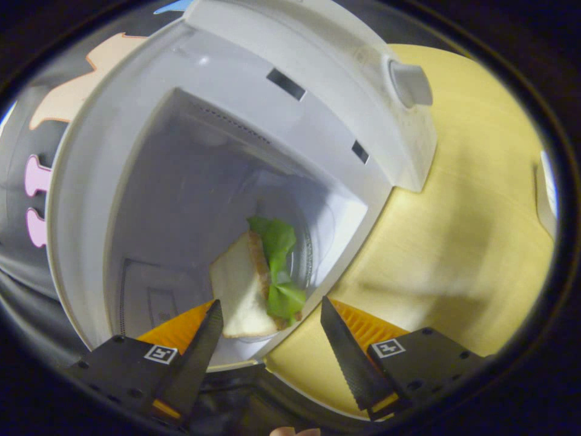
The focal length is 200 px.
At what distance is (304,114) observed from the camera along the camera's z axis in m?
0.094

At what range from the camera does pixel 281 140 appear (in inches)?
3.83

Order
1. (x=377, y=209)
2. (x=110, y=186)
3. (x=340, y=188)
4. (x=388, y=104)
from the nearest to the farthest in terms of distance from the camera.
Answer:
(x=110, y=186) → (x=388, y=104) → (x=340, y=188) → (x=377, y=209)

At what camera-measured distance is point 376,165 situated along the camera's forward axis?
0.148m

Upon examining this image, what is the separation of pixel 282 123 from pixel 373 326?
0.137 m

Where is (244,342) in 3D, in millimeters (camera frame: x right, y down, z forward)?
(-52, 176, 189)

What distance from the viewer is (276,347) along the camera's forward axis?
215 millimetres

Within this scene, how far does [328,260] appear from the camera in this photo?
0.570 ft

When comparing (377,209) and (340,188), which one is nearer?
(340,188)

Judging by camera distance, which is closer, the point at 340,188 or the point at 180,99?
the point at 180,99

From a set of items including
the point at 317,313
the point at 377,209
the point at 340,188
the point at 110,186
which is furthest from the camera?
the point at 317,313

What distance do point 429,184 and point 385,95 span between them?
0.441 feet

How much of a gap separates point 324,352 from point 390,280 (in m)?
0.124

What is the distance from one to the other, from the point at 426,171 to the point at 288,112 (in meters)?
0.160

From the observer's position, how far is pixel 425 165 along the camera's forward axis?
0.492 feet

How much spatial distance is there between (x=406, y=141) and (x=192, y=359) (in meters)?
0.197

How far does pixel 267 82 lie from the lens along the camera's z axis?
7.3cm

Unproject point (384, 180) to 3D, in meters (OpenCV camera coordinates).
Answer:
(0.090, -0.040, 0.165)

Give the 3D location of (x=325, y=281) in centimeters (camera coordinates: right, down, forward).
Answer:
(3.6, 7.0, 17.8)

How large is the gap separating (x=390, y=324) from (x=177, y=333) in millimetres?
123

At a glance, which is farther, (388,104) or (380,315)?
(380,315)

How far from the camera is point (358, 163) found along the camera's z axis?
0.444ft

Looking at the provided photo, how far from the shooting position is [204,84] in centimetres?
6.0
